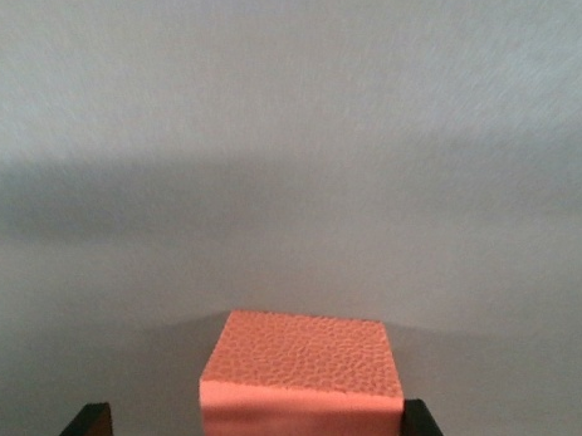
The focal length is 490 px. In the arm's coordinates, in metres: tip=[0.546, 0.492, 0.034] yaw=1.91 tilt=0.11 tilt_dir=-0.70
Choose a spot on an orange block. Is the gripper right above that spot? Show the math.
Orange block: at (302, 431)
Spot straight below the gripper: (256, 408)
Error right in the image ≈ 0.016 m
Error up in the image ≈ 0.004 m
Image right, in the arm's axes = (cos(yaw), sin(yaw)) = (cos(1.91), sin(1.91)) = (-0.333, 0.943)
Image up, in the arm's axes = (-sin(yaw), cos(yaw)) = (-0.943, -0.333)
Move = error right × image right + error up × image up = 0.016 × (-0.333, 0.943) + 0.004 × (-0.943, -0.333) = (-0.009, 0.014) m
Target = tip + move = (0.546, 0.492) + (-0.009, 0.014) = (0.537, 0.506) m
Length of the move = √((-0.009)² + 0.014²) = 0.017 m
Lined up (within 0.02 m)? 0.017 < 0.02, so yes
